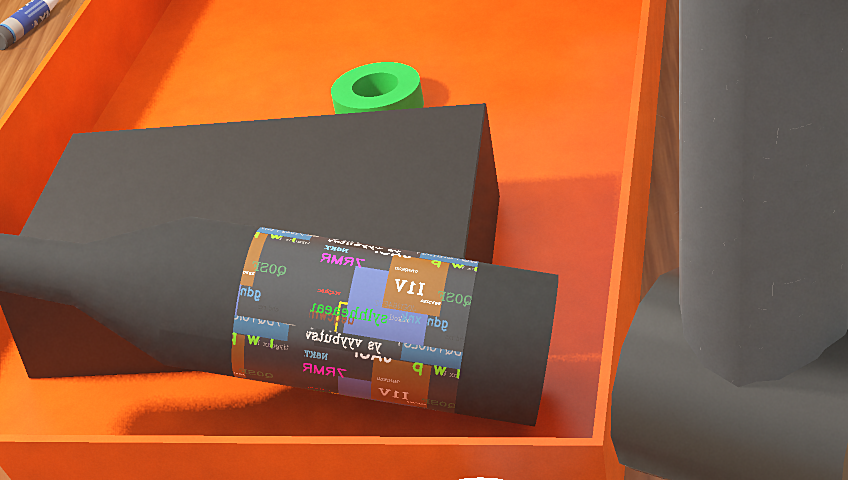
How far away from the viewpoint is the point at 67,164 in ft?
3.057

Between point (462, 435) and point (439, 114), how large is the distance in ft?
0.700

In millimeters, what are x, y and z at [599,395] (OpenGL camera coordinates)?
(78, -69, -691)

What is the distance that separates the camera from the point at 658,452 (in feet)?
1.646

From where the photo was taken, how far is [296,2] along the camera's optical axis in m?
1.218

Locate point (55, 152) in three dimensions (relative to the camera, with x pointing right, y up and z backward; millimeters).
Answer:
(-247, 59, -1046)

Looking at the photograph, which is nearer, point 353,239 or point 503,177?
point 353,239

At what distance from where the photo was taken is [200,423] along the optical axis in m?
0.827

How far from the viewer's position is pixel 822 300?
0.466 meters

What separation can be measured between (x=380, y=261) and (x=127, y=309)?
4.91 inches

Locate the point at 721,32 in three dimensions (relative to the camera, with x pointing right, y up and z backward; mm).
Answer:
(82, 57, -429)

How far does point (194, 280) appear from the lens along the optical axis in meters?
0.746

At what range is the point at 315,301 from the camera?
2.436ft

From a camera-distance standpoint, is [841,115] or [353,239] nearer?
[841,115]

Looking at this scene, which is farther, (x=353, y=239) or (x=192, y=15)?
(x=192, y=15)

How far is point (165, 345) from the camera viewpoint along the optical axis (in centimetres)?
75.6

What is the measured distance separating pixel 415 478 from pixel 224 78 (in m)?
0.512

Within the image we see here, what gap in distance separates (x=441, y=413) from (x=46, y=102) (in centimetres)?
39.0

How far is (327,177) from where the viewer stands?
87.7cm

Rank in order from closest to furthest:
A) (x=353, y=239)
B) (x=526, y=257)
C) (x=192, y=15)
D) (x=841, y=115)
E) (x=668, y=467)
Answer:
(x=841, y=115), (x=668, y=467), (x=353, y=239), (x=526, y=257), (x=192, y=15)

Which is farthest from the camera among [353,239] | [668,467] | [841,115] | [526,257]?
[526,257]

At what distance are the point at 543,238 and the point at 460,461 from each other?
0.257 m

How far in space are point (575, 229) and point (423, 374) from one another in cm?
20.9
